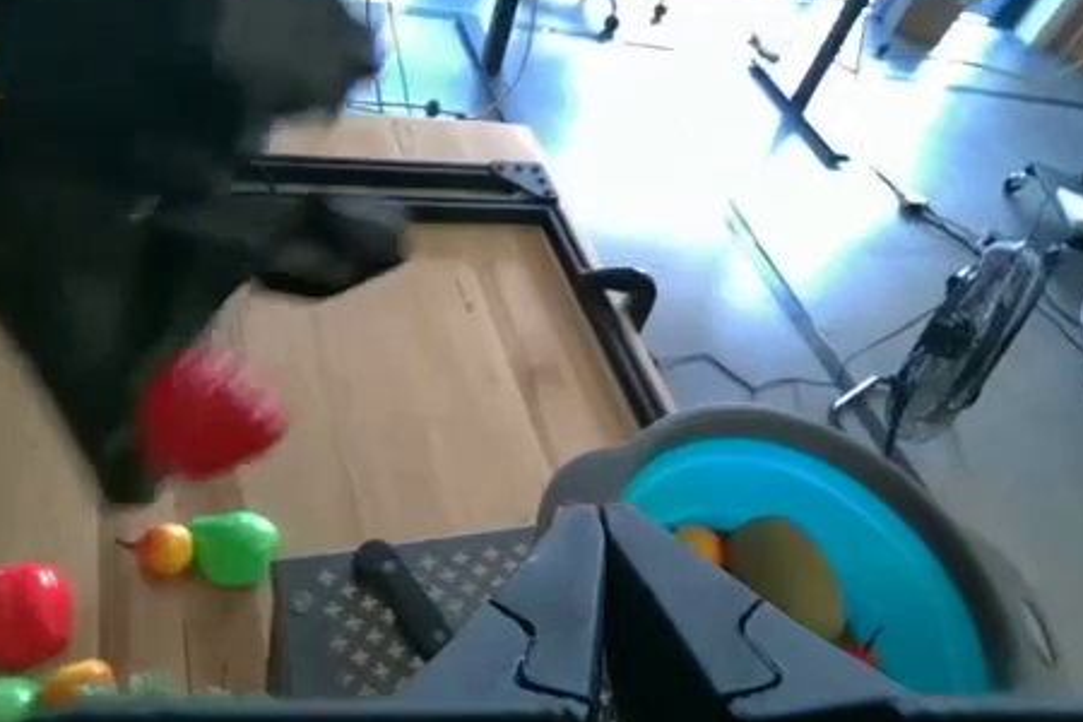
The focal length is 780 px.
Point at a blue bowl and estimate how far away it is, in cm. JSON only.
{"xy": [720, 482], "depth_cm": 39.6}
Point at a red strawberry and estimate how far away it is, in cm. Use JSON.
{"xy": [212, 419], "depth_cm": 18.0}
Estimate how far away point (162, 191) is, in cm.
19.8
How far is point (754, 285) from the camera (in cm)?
242.3
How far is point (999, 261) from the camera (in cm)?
177.4
